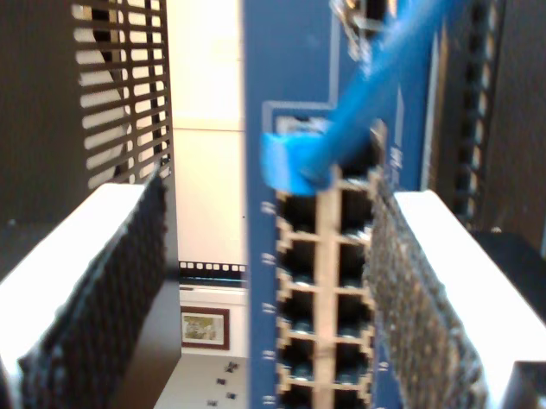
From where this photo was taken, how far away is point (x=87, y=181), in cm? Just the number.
37.7
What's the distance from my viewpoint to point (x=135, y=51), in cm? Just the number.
44.3
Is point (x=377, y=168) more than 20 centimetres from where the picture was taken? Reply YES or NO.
NO
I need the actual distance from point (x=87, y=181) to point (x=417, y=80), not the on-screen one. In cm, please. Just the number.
30.4
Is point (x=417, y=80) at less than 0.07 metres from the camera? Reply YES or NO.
NO
